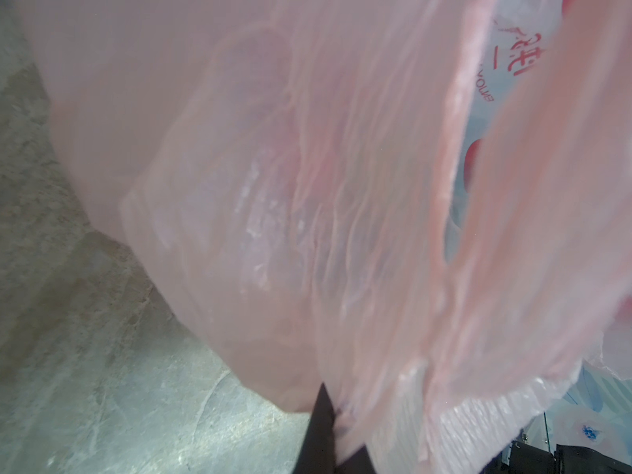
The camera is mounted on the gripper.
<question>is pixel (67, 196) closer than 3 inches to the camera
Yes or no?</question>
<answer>No.</answer>
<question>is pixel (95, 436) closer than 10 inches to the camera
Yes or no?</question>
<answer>Yes.</answer>
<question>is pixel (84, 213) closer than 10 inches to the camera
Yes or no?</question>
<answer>Yes.</answer>
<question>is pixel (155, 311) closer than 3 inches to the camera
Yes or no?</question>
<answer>No.</answer>
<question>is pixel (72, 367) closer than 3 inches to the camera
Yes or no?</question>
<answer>No.</answer>
